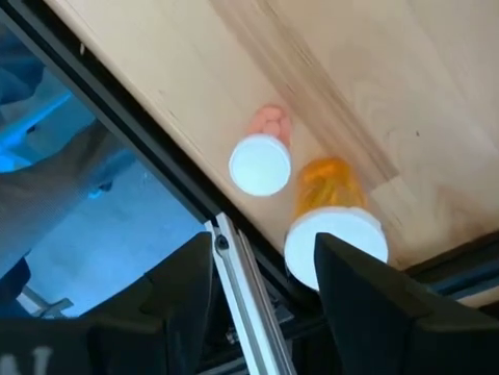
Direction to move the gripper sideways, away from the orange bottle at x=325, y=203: left.
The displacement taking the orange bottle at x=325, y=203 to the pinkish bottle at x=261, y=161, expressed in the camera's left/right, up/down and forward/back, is 0.029 m left, 0.018 m up and 0.010 m back.
